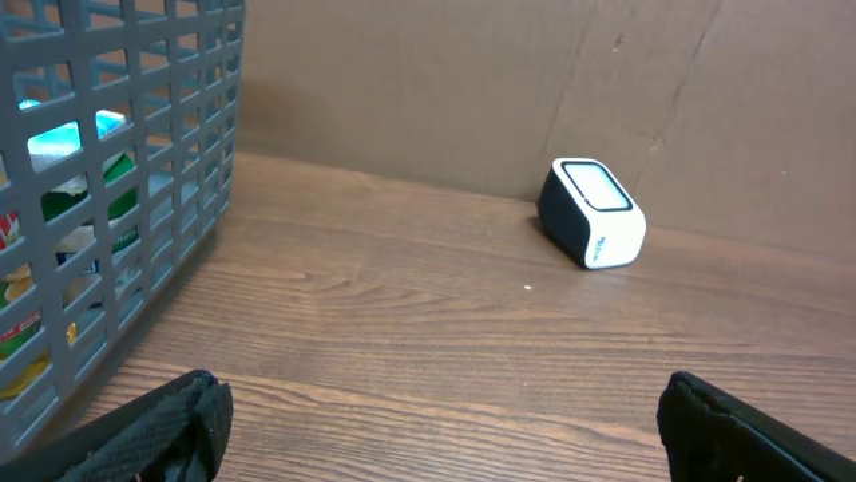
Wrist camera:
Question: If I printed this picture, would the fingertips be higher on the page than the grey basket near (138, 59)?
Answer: no

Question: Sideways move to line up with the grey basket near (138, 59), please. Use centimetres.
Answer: 13.6 cm left

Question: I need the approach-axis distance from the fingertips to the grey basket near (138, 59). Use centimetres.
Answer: 14.7 cm

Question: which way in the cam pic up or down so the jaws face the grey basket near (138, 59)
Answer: up

